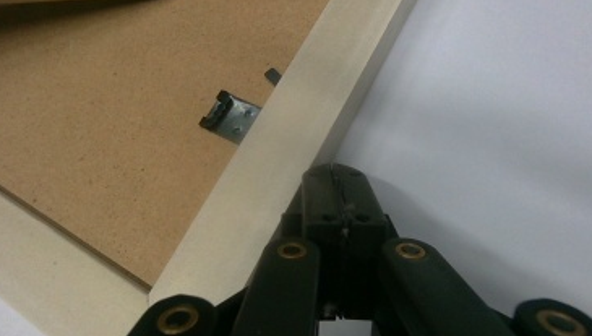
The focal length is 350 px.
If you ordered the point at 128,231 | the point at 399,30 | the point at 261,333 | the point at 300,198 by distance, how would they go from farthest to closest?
the point at 399,30 > the point at 128,231 > the point at 300,198 > the point at 261,333

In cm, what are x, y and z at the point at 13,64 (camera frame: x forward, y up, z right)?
(16.5, 4.9, -13.2)

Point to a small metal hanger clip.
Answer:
(231,116)

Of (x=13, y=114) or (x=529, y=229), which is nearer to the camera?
(x=529, y=229)

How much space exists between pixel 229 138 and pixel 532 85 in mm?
103

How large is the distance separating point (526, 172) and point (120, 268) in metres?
0.127

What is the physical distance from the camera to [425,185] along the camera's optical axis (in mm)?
113

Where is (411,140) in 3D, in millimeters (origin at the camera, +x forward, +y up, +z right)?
(119, 9, 39)

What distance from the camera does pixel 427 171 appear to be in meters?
0.114

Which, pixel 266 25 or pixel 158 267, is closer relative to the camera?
pixel 158 267

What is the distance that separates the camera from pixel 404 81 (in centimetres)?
12.8

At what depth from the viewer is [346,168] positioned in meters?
0.096

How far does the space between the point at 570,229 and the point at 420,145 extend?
4.9 centimetres

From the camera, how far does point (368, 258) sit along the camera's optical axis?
0.075 metres

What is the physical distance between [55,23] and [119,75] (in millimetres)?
58

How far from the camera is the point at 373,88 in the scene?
5.07 inches

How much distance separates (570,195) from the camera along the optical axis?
10.5cm

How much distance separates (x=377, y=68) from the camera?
0.418 feet
